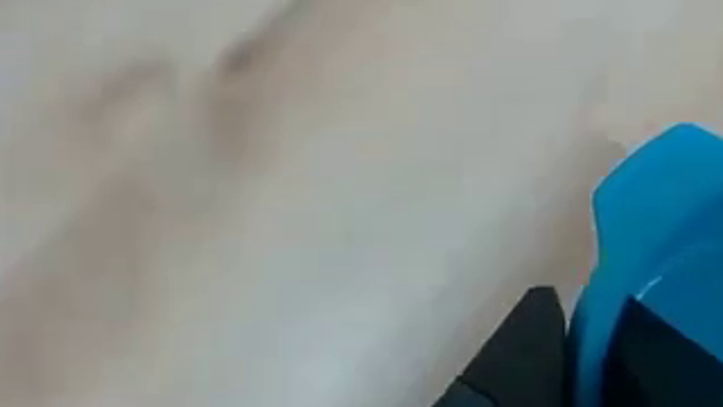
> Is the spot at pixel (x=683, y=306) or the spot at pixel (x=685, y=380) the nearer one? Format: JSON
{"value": "spot at pixel (x=685, y=380)"}
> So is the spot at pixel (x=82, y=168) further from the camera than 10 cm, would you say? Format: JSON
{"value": true}
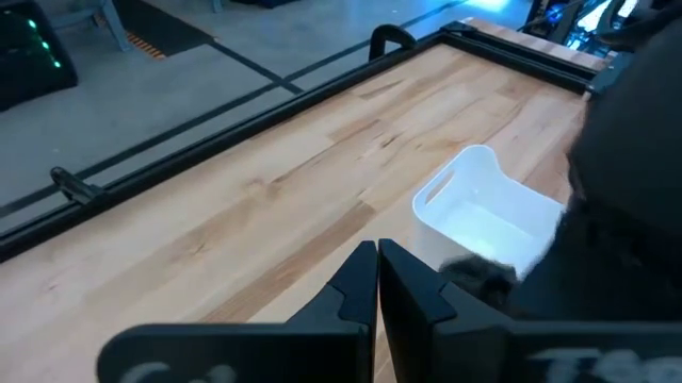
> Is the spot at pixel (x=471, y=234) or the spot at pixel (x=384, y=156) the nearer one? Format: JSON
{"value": "spot at pixel (x=471, y=234)"}
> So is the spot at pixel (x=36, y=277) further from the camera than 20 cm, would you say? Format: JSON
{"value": true}
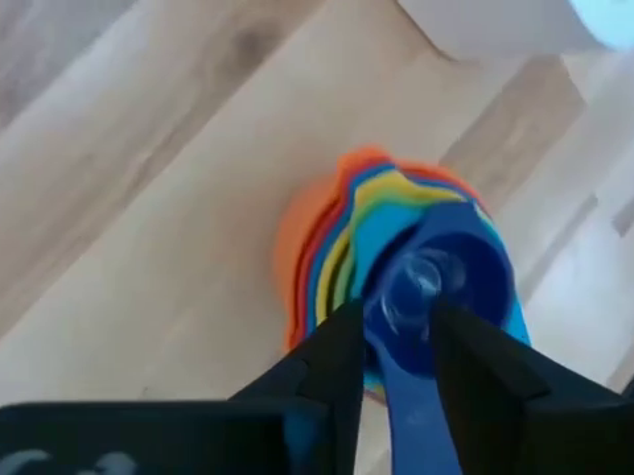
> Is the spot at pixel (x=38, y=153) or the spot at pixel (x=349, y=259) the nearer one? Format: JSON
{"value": "spot at pixel (x=349, y=259)"}
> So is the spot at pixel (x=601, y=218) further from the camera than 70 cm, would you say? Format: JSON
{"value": false}
